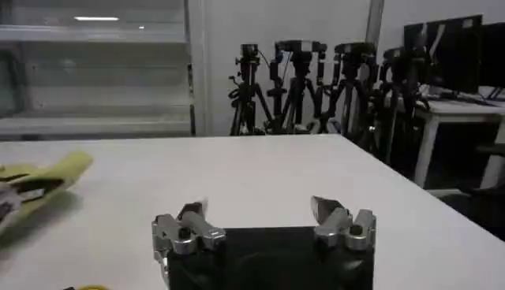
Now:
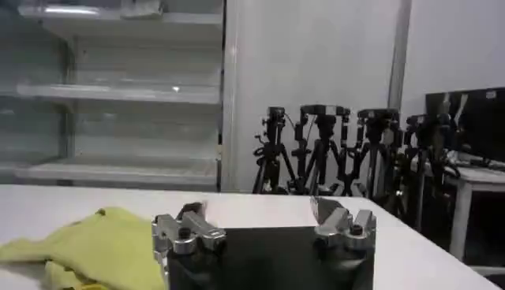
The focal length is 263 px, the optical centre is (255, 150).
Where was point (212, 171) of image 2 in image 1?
[186, 117]
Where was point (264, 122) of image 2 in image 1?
[238, 62]
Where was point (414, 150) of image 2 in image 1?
[389, 86]
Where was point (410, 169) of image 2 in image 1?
[384, 104]
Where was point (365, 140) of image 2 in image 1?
[341, 77]
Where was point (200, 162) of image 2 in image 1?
[173, 109]
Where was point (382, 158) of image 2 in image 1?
[357, 95]
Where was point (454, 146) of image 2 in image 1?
[427, 80]
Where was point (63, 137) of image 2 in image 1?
[16, 89]
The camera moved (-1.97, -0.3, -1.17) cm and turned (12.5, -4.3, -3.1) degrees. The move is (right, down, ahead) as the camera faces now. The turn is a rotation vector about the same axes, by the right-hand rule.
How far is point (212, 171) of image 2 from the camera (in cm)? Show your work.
Match in image 1: (186, 117)
Lens distortion: small
Corrected for the turn = (186, 117) rotated by (-12.5, 4.3, 3.1) degrees = (207, 172)
Disparity in x = 207 - 212 = -5 px, too small to triangulate
Depth ≈ 128.9 cm
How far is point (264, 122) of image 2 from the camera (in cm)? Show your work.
Match in image 1: (238, 62)
Lens distortion: small
Corrected for the turn = (238, 62) rotated by (-12.5, 4.3, 3.1) degrees = (261, 122)
Disparity in x = 261 - 264 = -3 px, too small to triangulate
Depth ≈ 137.3 cm
